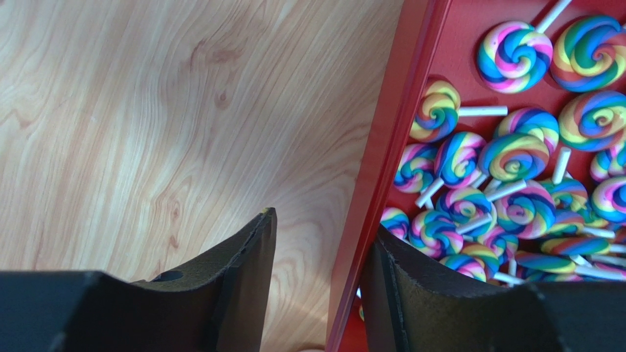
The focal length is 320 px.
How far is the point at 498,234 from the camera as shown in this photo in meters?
0.152

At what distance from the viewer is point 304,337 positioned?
220mm

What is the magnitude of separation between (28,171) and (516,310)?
241 mm

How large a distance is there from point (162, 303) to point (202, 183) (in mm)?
136

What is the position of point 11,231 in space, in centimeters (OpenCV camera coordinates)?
(-20.0, 3.4, 20.6)

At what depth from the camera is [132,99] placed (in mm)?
155

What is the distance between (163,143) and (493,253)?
0.575 feet

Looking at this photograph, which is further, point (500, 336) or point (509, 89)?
point (509, 89)

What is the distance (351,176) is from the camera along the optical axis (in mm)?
161

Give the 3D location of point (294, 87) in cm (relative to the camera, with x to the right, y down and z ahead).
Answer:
(-1.1, -4.2, 14.4)

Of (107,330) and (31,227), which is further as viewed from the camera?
(31,227)

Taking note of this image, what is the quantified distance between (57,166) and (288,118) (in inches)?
5.45

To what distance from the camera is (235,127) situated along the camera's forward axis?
156 mm

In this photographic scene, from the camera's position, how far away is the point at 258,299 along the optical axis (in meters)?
0.100

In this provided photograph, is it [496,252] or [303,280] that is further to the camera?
[303,280]

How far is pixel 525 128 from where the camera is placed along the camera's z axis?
13.2cm

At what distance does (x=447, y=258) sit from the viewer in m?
0.156
